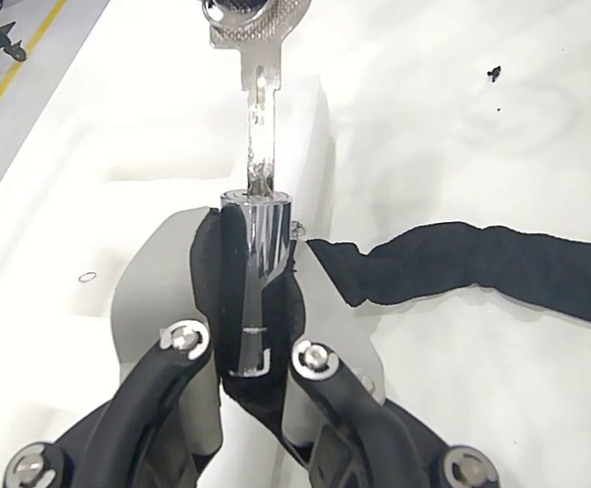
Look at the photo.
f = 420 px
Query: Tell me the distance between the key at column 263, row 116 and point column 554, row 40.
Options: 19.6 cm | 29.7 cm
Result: 29.7 cm
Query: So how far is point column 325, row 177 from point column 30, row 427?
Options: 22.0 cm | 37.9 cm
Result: 22.0 cm
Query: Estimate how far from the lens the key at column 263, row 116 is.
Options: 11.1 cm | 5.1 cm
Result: 11.1 cm
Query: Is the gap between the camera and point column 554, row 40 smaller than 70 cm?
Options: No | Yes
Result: Yes
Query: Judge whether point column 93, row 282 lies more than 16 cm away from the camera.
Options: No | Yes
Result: Yes
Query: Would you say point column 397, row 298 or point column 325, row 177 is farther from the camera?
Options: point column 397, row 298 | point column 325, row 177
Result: point column 325, row 177
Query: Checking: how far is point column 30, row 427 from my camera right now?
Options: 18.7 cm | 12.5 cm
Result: 18.7 cm
